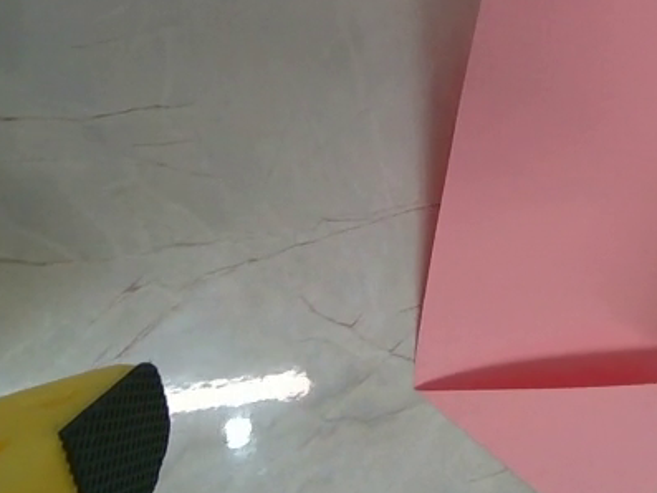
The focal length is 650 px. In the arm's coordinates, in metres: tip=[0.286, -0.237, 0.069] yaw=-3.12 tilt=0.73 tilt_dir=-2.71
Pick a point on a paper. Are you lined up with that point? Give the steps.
Paper: at (621, 108)
Where the gripper would land if lowered straight down: (262, 291)
Gap right in the picture ≈ 0.086 m
Gap up in the picture ≈ 0.032 m
Picture right, in the arm's axes = (cos(yaw), sin(yaw)) = (cos(-3.12), sin(-3.12)) = (-1.000, -0.022)
Picture up, in the arm's axes = (-sin(yaw), cos(yaw)) = (0.022, -1.000)
Move = gap right * picture right + gap up * picture up = 0.086 * (-1.000, -0.022) + 0.032 * (0.022, -1.000) = (-0.085, -0.034) m
New position = tip + move = (0.286, -0.237) + (-0.085, -0.034) = (0.201, -0.271) m
Length of the move = sqrt((-0.085)^2 + (-0.034)^2) = 0.092 m
Lined up (within 0.02 m)? 0.092 >= 0.02, so no
